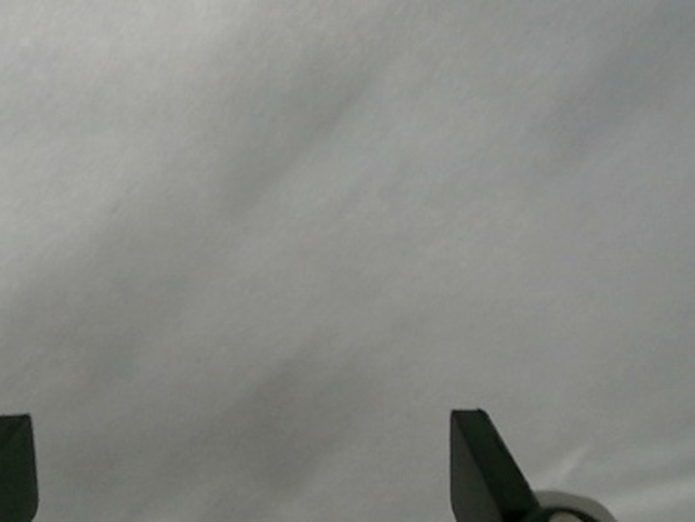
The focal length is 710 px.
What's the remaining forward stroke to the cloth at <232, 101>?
0.071 m.

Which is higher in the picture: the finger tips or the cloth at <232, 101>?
The cloth at <232, 101>.

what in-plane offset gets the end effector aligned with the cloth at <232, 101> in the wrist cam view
0.007 m to the left / 0.072 m up.

